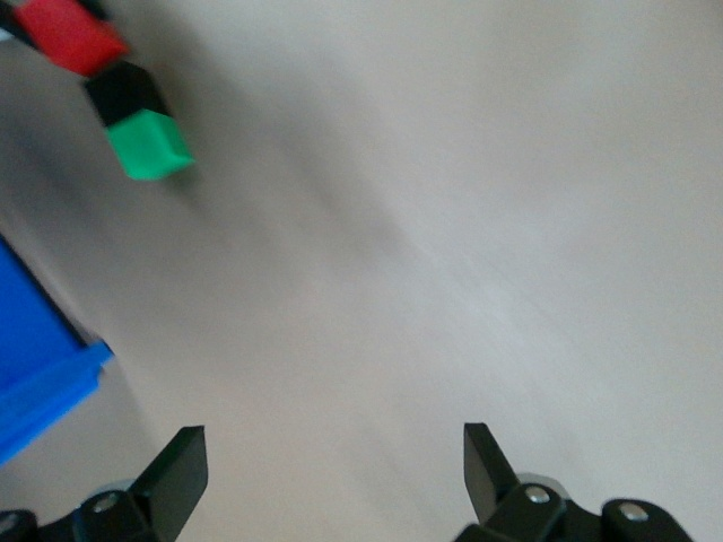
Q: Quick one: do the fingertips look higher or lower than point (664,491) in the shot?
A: In the shot, the fingertips appear higher than point (664,491).
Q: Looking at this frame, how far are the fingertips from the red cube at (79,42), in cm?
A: It's 26.6 cm.
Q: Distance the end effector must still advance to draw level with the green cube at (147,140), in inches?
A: 5.1 in forward.
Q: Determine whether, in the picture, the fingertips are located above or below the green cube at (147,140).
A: The fingertips appear below the green cube at (147,140) in the picture.
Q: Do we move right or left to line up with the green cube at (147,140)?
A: The green cube at (147,140)? left.
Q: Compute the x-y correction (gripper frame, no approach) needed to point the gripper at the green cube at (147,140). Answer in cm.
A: The gripper should go 12.5 cm left and 13.0 cm up.
